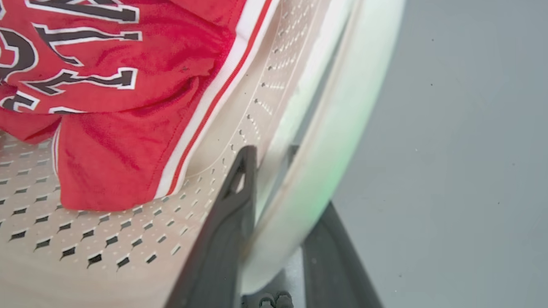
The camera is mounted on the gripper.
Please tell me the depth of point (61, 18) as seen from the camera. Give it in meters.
0.161 m
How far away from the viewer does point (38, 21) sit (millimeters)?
160 mm
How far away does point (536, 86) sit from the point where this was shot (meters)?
0.407 m
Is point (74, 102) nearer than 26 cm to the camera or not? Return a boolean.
true
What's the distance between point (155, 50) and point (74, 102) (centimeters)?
5.7 cm
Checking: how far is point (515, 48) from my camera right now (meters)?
0.401 m
